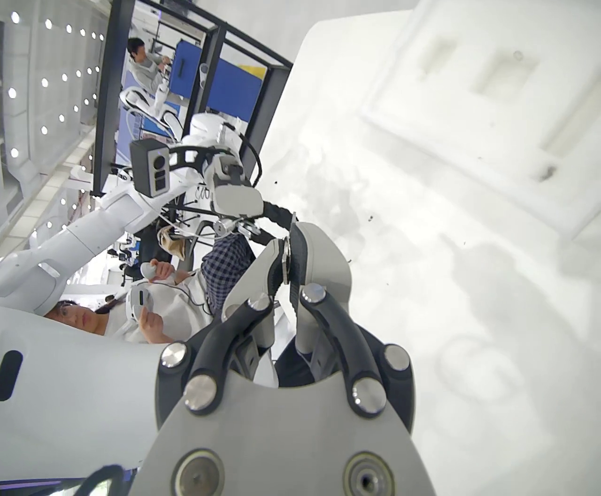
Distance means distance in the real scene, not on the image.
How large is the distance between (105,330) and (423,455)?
3.398 ft

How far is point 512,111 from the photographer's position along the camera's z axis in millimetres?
205

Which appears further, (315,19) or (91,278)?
(91,278)

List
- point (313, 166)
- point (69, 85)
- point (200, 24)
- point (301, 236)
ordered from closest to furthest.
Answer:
point (301, 236)
point (313, 166)
point (200, 24)
point (69, 85)

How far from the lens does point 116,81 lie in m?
0.819

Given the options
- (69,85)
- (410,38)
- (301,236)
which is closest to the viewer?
(301,236)

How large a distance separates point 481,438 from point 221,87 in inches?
94.54

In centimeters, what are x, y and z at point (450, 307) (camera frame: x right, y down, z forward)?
(19.2, 8.4, 26.1)

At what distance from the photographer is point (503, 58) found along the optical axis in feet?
0.693

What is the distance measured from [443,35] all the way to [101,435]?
27.80 inches

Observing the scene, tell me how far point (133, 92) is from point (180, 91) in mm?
1014

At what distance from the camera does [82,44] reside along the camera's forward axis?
166.80 inches

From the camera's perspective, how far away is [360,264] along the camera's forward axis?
1.225 ft

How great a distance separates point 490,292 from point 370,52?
43.8 centimetres

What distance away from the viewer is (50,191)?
14.884 ft

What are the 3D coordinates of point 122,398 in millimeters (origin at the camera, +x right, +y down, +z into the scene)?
(-258, 244, 320)

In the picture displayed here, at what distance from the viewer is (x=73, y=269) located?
485 mm

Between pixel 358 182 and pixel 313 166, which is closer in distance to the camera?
pixel 358 182

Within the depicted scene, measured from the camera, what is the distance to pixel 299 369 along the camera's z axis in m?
0.846

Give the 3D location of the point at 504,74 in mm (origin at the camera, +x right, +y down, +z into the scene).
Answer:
(228, -176, 211)

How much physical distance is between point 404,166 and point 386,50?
8.55 inches

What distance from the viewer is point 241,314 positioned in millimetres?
78

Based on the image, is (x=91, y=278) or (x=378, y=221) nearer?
(x=378, y=221)
